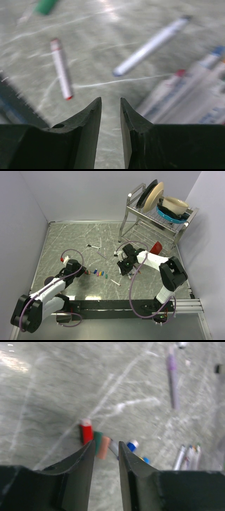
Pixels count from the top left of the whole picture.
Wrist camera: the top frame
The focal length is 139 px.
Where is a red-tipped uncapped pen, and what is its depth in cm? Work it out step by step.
Pixel: (60, 68)
Edge pixels: (53, 39), (68, 99)
Size in pixels = √((68 - 53)² + (99 - 39)²) = 62 px
True size ≈ 8.7 cm
Distance from the camera = focal length · true size / size in pixels = 139 · 8.7 / 62 = 19.5 cm
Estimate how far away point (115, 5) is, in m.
0.13
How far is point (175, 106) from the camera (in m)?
0.14
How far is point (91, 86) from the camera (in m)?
0.18
